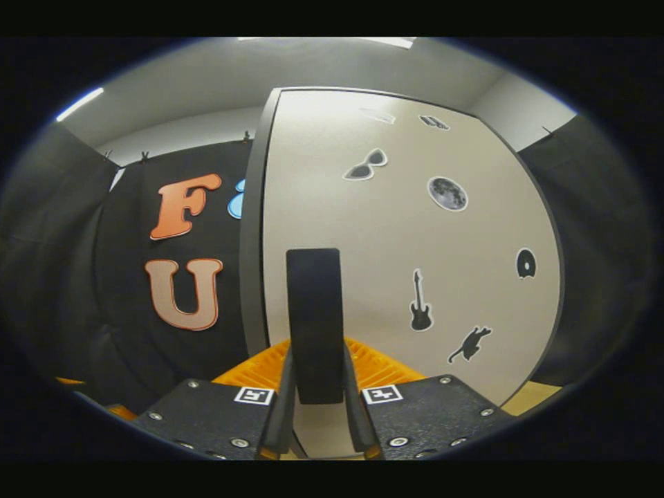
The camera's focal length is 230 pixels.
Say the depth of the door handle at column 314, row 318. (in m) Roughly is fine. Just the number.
0.12
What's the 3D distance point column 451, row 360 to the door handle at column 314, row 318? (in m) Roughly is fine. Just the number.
0.15
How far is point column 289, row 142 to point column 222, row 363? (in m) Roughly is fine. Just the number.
0.80
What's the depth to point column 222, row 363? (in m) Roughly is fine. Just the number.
0.61
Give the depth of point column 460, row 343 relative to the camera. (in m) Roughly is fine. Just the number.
0.17
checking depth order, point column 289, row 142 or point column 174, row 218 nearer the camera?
point column 289, row 142
